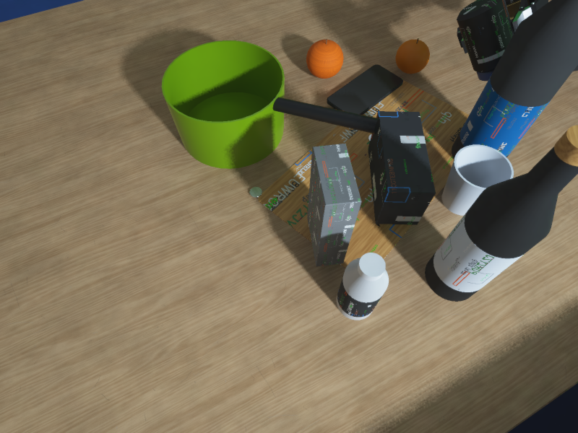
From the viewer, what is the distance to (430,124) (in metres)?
0.720

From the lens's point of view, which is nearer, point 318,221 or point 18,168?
point 318,221

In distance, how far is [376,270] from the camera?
428mm

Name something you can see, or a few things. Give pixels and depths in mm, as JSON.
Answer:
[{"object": "bottle", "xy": [503, 224], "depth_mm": 383}, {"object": "cup", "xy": [476, 171], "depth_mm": 611}, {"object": "box", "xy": [399, 169], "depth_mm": 550}, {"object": "jar", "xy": [485, 34], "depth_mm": 565}]

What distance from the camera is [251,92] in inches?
29.74

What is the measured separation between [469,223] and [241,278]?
31.9 centimetres

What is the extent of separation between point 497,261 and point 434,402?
199 millimetres

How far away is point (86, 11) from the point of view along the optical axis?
0.915m

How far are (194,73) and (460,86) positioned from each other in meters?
0.530

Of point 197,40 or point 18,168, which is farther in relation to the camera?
point 197,40

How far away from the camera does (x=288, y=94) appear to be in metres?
0.764

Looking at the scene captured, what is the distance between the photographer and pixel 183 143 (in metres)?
0.699

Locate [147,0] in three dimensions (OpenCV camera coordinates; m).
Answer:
(-0.350, -0.535, 0.937)

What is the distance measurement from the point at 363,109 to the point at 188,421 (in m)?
0.593

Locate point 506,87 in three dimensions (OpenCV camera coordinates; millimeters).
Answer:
(300, -178, 522)

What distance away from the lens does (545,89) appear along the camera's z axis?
1.639 ft

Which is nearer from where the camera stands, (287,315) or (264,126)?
(287,315)

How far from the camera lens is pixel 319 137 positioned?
2.317 ft
